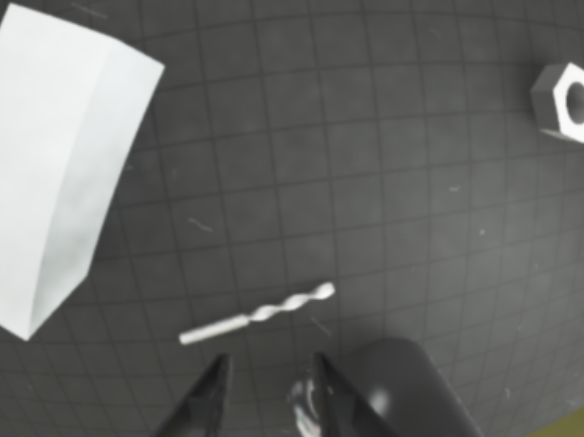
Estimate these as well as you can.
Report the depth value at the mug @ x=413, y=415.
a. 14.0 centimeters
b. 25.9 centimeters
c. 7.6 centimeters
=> a
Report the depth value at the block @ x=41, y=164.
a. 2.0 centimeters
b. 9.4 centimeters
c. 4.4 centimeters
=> b
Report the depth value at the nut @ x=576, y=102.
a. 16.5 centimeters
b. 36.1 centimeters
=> a
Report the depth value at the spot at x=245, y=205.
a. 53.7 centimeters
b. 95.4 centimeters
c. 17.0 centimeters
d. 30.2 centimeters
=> c
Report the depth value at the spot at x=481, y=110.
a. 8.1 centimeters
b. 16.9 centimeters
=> b
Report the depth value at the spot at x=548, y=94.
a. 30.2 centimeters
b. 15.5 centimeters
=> b
